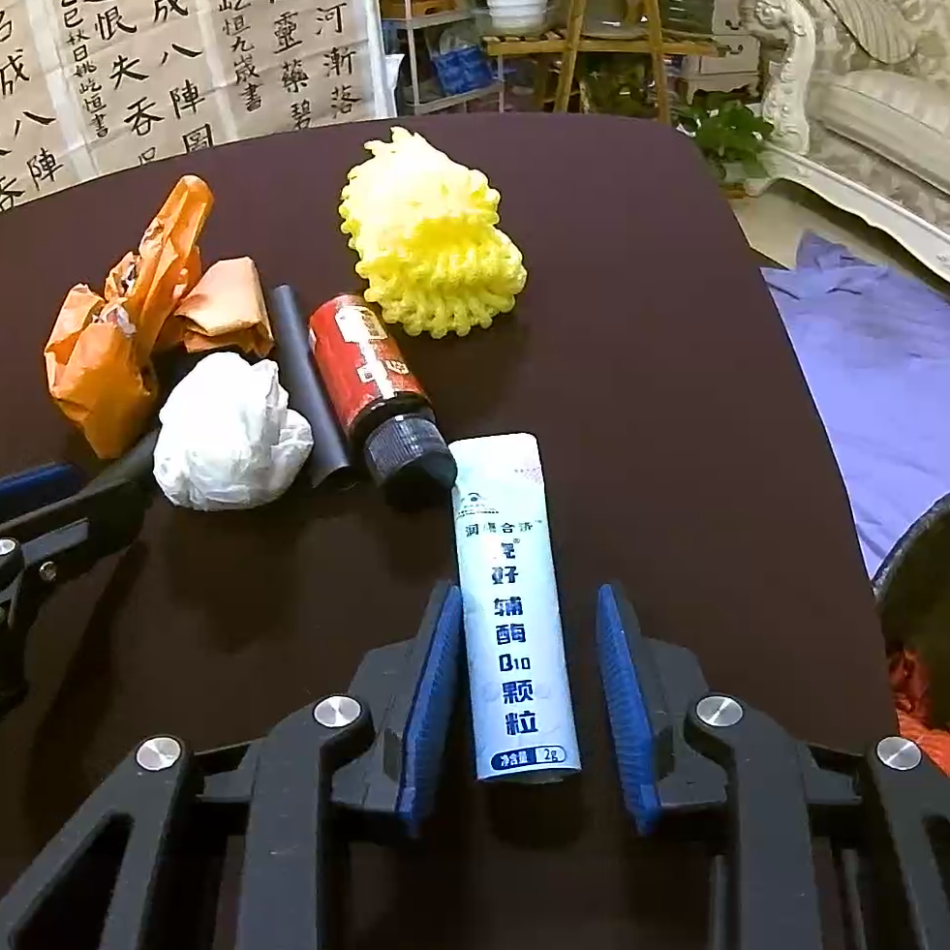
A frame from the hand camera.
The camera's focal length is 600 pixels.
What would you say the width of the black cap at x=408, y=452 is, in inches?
0.8 inches.
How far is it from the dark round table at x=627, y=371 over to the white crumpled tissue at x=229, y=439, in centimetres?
11.3 centimetres.
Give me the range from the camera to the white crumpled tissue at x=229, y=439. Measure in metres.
0.125 metres.
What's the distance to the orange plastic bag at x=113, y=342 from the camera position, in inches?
5.4 inches.
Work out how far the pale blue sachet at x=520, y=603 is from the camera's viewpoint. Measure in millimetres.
115 millimetres.
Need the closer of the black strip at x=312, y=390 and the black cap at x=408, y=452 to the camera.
The black cap.
